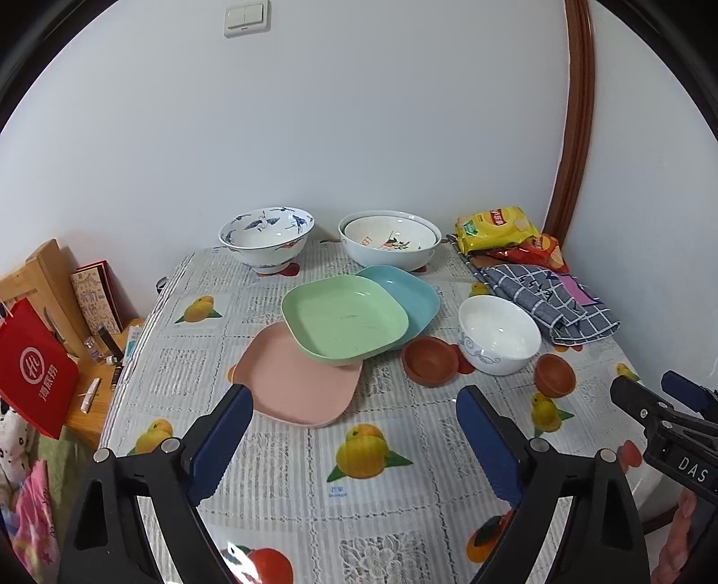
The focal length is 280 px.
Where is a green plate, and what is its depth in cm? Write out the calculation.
Position in the image: (342, 319)
Edge pixels: (292, 334), (396, 302)
Size in pixels = √((396 - 292)² + (334 - 302)²) = 109 px
Real size ≈ 13.9 cm
Depth = focal length · real size / size in pixels = 280 · 13.9 / 109 = 35.7 cm
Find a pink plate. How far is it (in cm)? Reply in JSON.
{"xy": [297, 390], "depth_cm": 31.0}
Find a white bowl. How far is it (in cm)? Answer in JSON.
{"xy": [499, 339], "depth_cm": 36.3}
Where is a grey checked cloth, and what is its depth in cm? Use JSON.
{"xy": [559, 303], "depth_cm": 41.8}
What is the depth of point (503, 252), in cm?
53.8
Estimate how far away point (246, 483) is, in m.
0.22
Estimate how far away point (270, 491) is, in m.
0.22
